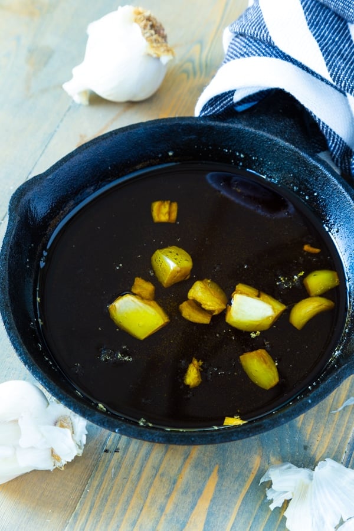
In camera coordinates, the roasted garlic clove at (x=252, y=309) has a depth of 40.1 cm.
